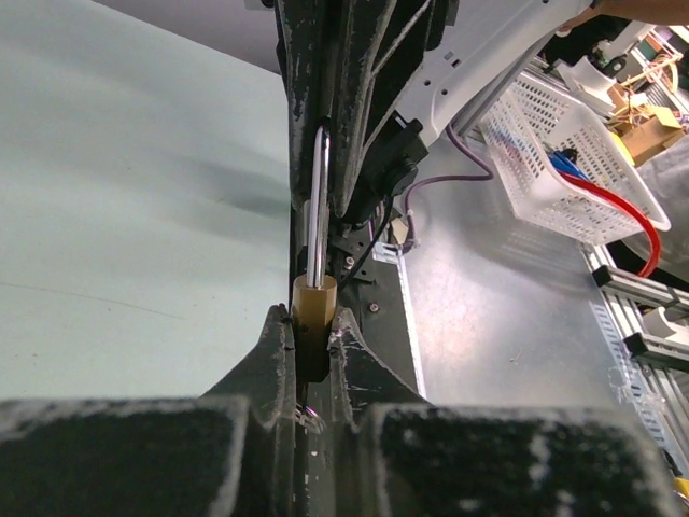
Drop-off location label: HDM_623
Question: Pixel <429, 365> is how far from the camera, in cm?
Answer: around 48.4 centimeters

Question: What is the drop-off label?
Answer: HDM_623

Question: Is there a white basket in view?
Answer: Yes, on the right.

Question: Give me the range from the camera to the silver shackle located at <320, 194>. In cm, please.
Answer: around 12.8 centimeters

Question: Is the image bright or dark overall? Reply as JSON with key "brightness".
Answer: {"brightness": "bright"}

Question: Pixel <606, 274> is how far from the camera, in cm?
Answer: around 73.9 centimeters

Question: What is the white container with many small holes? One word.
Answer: Basket

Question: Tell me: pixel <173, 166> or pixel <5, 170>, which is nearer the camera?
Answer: pixel <5, 170>

